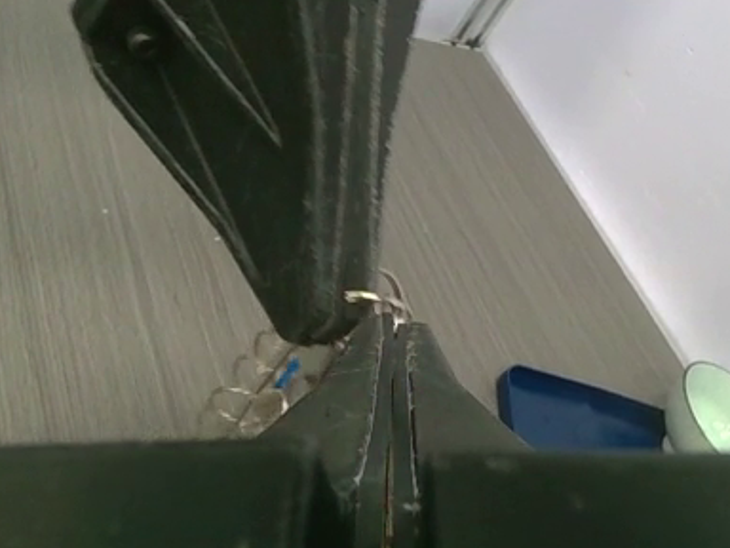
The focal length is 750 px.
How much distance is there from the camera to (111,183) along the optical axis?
501mm

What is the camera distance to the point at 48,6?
579 millimetres

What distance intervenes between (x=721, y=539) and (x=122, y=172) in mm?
518

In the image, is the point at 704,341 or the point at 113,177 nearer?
the point at 113,177

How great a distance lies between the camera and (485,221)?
0.669 meters

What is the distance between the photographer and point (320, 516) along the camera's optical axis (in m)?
0.043

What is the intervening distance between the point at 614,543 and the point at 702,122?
74.1 centimetres

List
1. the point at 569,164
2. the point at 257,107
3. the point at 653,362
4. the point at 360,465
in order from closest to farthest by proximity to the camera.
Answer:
the point at 360,465 → the point at 257,107 → the point at 653,362 → the point at 569,164

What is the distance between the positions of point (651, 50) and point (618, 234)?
190mm

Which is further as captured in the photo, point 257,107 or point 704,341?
point 704,341

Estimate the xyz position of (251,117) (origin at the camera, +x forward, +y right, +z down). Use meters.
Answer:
(0.145, -0.022, -0.031)

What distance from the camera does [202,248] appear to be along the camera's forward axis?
0.503 m

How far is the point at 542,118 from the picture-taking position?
850 mm

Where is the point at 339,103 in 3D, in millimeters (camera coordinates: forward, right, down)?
(138, -5, -32)

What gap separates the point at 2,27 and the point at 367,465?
1.875 ft

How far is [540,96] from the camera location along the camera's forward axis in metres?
0.853

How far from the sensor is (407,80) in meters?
0.758

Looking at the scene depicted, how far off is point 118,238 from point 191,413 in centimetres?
12.6

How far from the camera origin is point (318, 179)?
0.139 meters

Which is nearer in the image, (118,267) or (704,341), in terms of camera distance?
(118,267)

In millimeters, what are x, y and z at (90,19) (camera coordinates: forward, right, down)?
(154, -56, -52)

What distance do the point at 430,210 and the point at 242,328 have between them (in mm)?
230

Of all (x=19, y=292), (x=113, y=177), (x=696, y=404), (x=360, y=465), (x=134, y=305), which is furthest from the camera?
(x=696, y=404)
